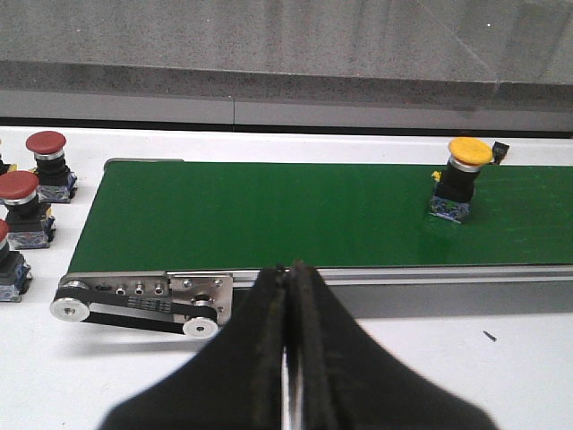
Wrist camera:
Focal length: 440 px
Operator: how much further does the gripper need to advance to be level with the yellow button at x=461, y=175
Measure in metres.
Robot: 0.29
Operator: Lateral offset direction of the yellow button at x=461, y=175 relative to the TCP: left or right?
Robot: right
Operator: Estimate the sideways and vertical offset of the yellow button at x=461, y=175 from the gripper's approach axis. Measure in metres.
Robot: right by 0.16, down by 0.05
